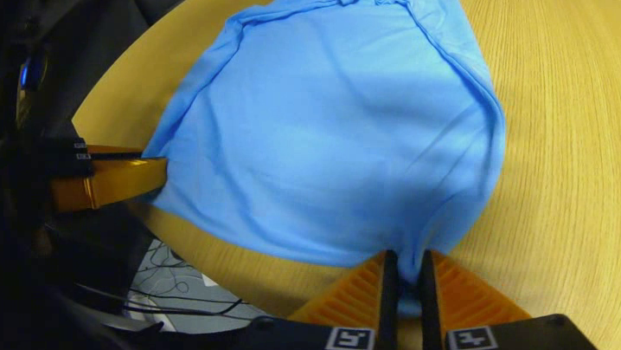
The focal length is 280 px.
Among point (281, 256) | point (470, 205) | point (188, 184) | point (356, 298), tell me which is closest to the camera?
point (356, 298)

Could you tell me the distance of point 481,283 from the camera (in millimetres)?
93

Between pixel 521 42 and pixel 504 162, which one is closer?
pixel 504 162

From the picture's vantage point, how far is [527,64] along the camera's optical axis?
0.15 metres

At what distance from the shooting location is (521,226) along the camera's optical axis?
0.376ft

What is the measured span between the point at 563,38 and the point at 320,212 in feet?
0.94

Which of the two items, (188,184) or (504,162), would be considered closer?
(504,162)

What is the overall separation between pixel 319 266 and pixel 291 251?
0.77 inches

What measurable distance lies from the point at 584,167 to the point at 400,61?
0.17m

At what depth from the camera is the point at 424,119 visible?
0.541 ft

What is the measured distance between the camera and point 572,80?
13.3cm

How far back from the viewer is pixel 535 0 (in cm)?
18.7

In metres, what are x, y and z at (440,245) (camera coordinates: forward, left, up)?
(0.129, -0.064, -0.044)

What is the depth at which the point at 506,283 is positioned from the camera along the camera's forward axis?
0.11 metres

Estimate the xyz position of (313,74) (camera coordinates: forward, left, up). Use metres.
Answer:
(0.221, 0.001, 0.094)

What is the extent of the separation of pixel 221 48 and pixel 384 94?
0.690 ft

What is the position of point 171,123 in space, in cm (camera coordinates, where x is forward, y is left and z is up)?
(24.6, 14.1, 4.8)

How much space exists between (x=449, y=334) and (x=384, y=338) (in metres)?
0.02

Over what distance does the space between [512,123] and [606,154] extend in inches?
2.99

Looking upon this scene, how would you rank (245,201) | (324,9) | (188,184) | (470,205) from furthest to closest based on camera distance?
(324,9)
(188,184)
(245,201)
(470,205)

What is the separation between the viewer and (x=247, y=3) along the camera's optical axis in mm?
365

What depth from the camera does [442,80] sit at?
0.570ft

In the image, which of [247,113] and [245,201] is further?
[247,113]
